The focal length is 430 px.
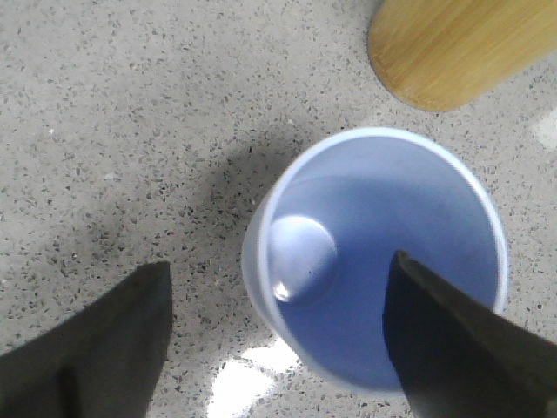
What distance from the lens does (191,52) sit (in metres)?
0.237

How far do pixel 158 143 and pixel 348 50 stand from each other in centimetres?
12.4

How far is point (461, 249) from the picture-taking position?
5.70 inches

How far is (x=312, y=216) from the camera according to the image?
223mm

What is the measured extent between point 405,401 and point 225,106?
0.182 m

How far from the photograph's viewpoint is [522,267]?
25.2 cm

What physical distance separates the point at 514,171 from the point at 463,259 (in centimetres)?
14.8

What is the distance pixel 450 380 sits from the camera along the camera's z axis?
0.274 feet

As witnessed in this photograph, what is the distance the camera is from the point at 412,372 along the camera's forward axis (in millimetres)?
99

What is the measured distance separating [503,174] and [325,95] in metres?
0.119

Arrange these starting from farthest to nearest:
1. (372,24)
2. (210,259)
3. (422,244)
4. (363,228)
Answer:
1. (372,24)
2. (210,259)
3. (363,228)
4. (422,244)

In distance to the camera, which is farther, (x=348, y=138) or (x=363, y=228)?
(x=363, y=228)

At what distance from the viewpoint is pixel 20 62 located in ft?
0.717

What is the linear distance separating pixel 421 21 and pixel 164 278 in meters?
0.166

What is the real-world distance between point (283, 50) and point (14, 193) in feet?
0.522

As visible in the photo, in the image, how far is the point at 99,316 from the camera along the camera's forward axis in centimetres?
8.3

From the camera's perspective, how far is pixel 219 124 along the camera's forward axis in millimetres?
233

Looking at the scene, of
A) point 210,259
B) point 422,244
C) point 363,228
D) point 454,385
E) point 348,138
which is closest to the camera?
point 454,385

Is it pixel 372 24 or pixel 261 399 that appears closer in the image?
pixel 261 399

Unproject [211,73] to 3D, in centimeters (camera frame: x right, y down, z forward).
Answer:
(-3.7, -6.4, 23.8)

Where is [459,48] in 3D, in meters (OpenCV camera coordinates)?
(0.082, -0.064, 0.195)

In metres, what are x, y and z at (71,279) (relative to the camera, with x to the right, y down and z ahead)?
(-0.099, 0.043, 0.205)

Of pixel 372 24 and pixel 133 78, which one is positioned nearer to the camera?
pixel 133 78
